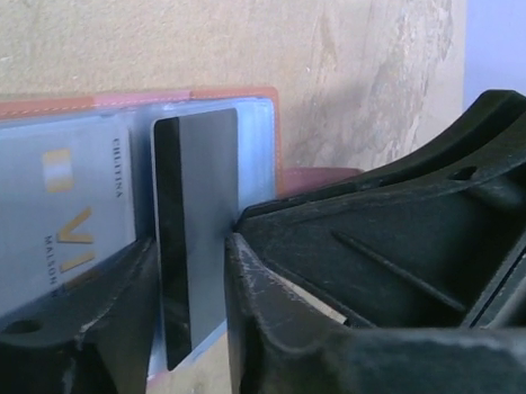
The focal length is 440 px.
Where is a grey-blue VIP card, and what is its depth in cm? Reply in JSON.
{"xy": [33, 207], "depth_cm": 10.9}
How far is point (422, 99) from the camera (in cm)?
40.8
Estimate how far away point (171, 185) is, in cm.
14.4
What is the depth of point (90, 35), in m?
0.128
